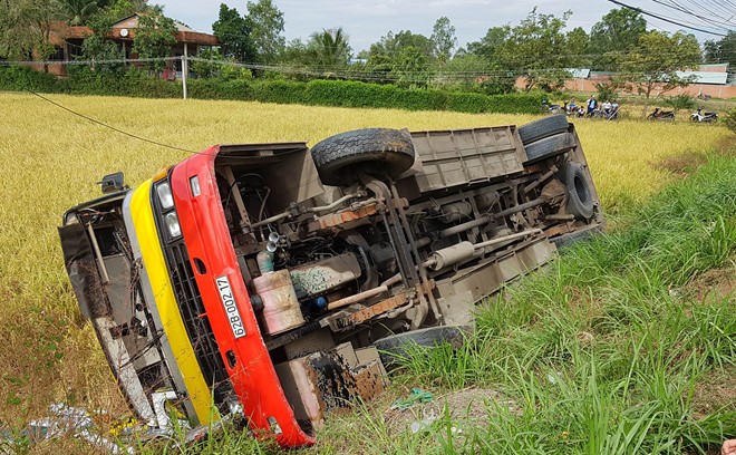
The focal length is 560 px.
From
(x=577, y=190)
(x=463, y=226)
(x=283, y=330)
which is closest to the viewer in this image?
(x=283, y=330)

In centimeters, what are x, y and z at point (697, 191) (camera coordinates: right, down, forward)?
(327, -36, 552)

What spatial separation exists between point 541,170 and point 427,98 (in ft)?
82.4

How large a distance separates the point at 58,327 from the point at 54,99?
28499mm

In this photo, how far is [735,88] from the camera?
5034 cm

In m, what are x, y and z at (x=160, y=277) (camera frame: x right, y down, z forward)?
(-1.27, 0.30, 3.41)

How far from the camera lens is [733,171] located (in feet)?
20.7

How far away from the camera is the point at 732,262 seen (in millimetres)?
3344

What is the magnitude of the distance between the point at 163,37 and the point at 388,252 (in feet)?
122

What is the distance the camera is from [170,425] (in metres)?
3.30

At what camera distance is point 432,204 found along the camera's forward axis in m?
5.07

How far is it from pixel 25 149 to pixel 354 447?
516 inches

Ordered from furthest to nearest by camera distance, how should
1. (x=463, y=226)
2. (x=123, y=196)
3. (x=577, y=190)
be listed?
(x=577, y=190)
(x=463, y=226)
(x=123, y=196)

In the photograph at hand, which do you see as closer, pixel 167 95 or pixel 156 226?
pixel 156 226

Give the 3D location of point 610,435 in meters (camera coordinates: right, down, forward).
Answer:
(0.84, 0.72, 1.93)

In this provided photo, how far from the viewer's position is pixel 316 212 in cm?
402

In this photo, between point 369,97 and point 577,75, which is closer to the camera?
point 369,97

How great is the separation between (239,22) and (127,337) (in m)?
62.8

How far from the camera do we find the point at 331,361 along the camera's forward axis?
3348mm

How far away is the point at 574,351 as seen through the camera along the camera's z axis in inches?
116

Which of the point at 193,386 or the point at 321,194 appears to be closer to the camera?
the point at 193,386

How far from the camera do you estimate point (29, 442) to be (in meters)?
2.54

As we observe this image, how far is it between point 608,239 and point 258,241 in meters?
2.86
